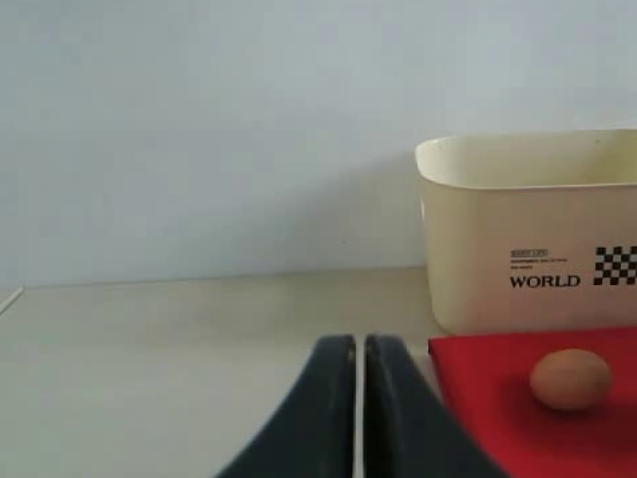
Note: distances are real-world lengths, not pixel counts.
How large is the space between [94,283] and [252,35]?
0.320m

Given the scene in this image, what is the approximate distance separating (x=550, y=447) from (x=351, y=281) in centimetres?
30.7

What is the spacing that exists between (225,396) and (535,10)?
1.486ft

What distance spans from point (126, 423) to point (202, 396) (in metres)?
0.057

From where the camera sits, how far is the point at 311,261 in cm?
72.4

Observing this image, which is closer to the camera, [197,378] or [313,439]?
[313,439]

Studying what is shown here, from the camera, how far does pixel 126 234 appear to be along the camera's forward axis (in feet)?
2.349

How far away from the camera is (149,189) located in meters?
0.696

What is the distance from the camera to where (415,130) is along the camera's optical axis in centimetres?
66.6

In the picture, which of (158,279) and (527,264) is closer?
(527,264)

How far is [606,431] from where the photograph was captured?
42.8 centimetres

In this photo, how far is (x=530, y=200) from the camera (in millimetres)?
508

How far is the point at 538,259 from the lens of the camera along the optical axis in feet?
1.735

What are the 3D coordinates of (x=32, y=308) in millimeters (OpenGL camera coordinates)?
(-286, -69, -691)

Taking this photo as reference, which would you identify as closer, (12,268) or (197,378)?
(197,378)

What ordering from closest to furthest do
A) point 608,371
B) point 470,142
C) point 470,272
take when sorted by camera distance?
point 608,371
point 470,272
point 470,142

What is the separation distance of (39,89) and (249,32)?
0.213 metres

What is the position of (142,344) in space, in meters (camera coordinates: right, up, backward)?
(-0.156, -0.094, -0.606)

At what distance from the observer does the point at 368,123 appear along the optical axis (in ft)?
2.178

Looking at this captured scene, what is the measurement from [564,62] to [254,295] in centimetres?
38.9

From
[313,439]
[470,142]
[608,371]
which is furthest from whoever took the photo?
[470,142]

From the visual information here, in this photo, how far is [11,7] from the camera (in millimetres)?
629

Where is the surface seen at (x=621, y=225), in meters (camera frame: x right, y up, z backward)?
(0.242, 0.011, -0.516)
